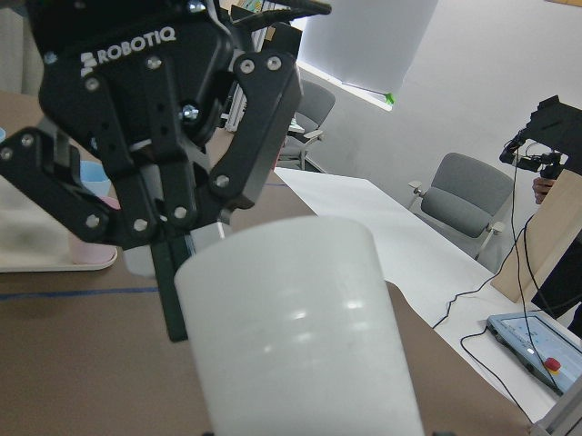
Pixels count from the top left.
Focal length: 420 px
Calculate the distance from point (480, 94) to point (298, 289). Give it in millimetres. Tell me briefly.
Point (298, 289) lies at a distance from point (480, 94) of about 3010 millimetres.
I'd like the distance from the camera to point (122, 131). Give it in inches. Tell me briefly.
From the viewpoint of this photo, point (122, 131) is 6.9 inches away.
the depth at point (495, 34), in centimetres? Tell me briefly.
The depth of point (495, 34) is 267.7 centimetres.
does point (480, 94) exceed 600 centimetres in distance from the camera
No.
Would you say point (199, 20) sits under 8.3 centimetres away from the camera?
No.
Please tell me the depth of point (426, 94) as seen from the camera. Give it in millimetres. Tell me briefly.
The estimated depth of point (426, 94) from the camera is 3059 millimetres.
